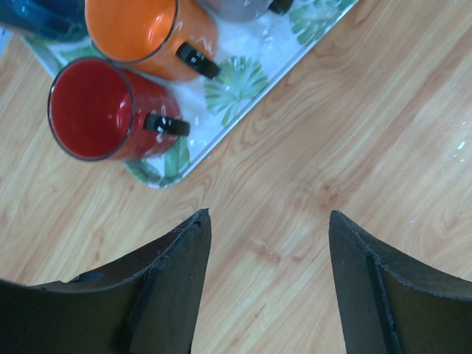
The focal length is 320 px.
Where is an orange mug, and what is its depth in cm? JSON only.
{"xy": [154, 35], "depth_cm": 31.8}
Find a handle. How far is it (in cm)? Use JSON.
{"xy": [189, 54], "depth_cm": 25.5}
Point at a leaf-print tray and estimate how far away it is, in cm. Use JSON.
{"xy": [267, 43], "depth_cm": 31.4}
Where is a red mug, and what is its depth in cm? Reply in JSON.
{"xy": [113, 110], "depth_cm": 33.8}
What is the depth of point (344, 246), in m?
0.119
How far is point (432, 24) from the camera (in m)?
0.284
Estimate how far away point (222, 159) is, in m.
0.337
